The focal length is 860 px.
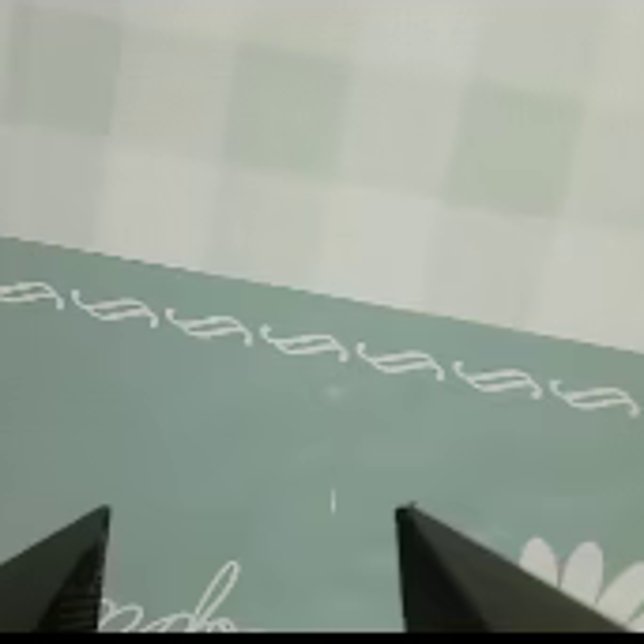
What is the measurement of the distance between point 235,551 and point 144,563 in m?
0.036

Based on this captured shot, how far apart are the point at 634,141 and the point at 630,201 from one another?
0.020 m

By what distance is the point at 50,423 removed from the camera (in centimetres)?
32.2

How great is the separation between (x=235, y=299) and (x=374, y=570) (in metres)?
0.117

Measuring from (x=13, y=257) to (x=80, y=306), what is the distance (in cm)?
3.1

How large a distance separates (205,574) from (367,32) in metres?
0.208

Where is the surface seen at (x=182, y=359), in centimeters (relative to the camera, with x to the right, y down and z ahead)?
(-5.2, 1.4, 31.9)

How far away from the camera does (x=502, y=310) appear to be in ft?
1.043

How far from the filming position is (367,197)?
1.021 ft

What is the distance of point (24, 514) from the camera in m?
0.327

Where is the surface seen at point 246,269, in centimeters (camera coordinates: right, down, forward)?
(-2.7, -1.9, 31.5)

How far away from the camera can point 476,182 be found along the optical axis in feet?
1.020

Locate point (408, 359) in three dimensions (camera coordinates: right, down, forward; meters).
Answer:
(0.031, 0.014, 0.320)

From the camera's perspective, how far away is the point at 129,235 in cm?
31.2

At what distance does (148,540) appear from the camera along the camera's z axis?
32.9 centimetres

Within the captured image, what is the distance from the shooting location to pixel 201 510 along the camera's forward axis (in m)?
0.327

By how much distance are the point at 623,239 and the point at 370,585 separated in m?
0.157

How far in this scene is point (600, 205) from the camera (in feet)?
1.026
